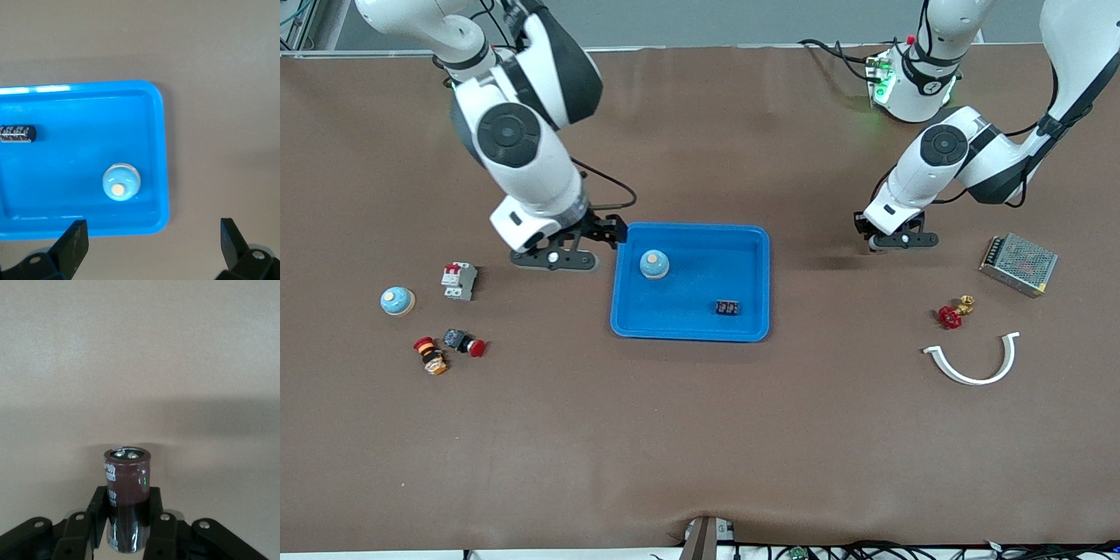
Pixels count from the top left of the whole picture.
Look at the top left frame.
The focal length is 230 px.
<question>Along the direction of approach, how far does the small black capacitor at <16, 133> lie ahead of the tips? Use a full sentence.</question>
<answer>The forward distance from the fingertips along the approach axis to the small black capacitor at <16, 133> is 20 centimeters.</answer>
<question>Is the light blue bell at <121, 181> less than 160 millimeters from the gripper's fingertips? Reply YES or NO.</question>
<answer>NO.</answer>
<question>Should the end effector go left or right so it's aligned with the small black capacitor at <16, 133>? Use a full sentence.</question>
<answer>In this image, the small black capacitor at <16, 133> sits on the gripper's left.</answer>
